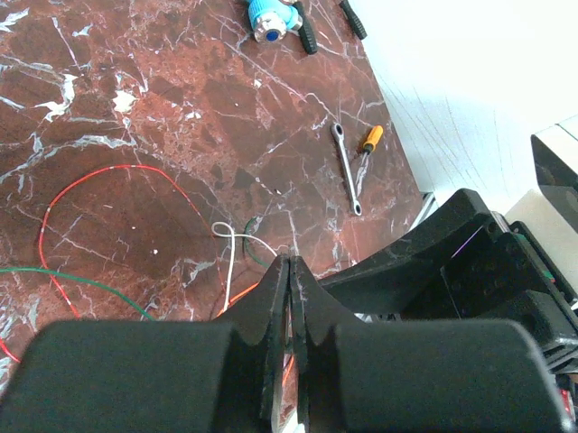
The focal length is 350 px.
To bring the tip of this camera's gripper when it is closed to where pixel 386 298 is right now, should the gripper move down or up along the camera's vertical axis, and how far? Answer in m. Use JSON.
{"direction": "down", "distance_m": 0.033}

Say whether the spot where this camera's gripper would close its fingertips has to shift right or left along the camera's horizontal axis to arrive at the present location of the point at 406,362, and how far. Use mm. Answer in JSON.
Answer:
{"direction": "right", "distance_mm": 17}

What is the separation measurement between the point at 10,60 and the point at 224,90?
0.181m

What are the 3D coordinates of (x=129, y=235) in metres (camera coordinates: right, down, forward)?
(-0.119, 0.014, 0.261)

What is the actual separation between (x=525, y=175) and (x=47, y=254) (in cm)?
76.5

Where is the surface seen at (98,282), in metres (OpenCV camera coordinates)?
(-0.130, 0.044, 0.239)

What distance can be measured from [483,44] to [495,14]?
4.6 cm

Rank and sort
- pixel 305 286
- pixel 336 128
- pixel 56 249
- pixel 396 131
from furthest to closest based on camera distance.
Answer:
pixel 396 131 > pixel 336 128 > pixel 56 249 > pixel 305 286

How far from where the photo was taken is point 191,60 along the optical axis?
0.340m

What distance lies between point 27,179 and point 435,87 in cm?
68.8

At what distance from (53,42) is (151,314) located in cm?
20.7

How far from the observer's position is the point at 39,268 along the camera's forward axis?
21.5cm

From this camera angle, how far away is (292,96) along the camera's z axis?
45.3 cm

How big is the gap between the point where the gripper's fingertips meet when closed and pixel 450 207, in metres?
0.107

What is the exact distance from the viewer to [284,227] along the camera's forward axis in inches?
15.48

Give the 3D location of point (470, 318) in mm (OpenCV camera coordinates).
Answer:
(94, 53, 183)

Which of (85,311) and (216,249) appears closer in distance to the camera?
(85,311)

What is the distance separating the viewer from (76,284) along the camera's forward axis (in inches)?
9.01

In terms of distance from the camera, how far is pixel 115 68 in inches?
10.98

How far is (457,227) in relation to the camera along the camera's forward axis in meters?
0.185

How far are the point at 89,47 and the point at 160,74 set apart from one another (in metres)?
0.058

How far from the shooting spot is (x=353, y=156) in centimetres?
54.2

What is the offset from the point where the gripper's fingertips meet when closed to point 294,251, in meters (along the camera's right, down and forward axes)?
(0.012, 0.020, 0.247)

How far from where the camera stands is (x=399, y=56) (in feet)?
2.283

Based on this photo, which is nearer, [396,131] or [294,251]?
[294,251]

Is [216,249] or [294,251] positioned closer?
[216,249]

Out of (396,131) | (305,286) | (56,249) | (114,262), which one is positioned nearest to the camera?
(305,286)
